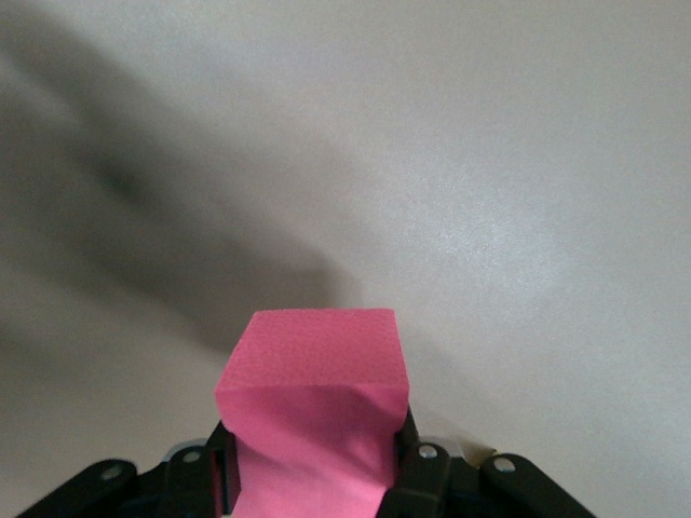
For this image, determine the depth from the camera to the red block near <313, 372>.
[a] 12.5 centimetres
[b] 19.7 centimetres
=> [a]
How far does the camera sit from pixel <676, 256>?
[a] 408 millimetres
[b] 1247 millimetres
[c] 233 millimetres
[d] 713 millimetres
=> [c]
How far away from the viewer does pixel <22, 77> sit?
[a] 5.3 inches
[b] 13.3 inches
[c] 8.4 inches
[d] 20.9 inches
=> [c]
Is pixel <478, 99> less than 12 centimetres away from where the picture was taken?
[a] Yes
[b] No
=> [b]
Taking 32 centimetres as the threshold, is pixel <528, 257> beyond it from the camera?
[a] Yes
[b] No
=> [b]
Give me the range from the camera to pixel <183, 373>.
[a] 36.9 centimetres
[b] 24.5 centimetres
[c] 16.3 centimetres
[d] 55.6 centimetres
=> [b]
